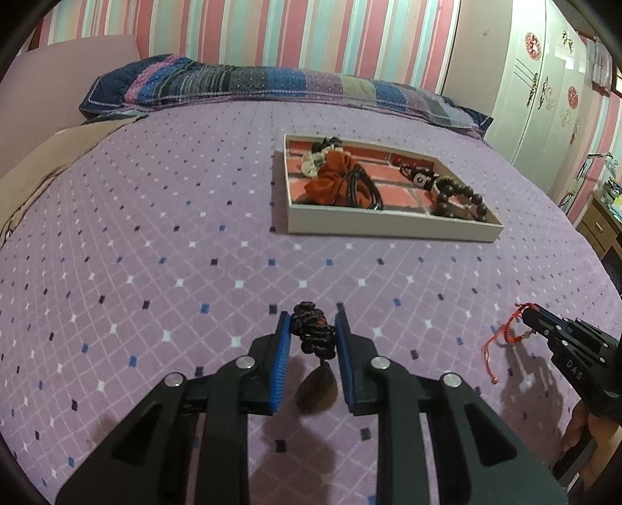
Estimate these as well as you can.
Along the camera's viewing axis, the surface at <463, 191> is 32 centimeters out.
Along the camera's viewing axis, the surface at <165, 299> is 17 centimeters out.
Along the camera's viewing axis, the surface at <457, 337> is 18 centimeters out.
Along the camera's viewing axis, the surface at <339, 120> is 66 centimeters out.
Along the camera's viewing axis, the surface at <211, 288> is 18 centimeters out.
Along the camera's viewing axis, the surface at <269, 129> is 51 centimeters out.
